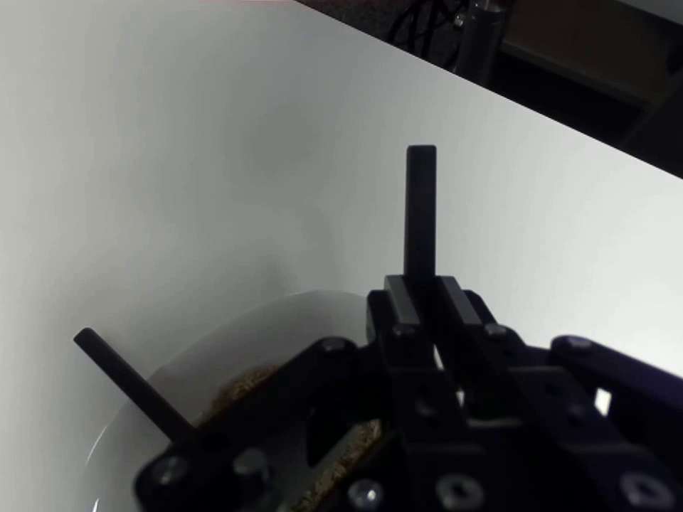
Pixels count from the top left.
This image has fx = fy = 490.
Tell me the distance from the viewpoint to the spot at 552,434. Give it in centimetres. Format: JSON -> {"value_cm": 8.4}
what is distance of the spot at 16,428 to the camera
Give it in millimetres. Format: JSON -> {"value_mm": 288}
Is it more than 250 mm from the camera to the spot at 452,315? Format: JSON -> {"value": false}
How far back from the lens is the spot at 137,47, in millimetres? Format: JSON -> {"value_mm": 371}
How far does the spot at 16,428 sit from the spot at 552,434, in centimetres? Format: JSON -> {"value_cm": 31.7}
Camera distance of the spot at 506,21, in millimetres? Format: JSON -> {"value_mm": 448}
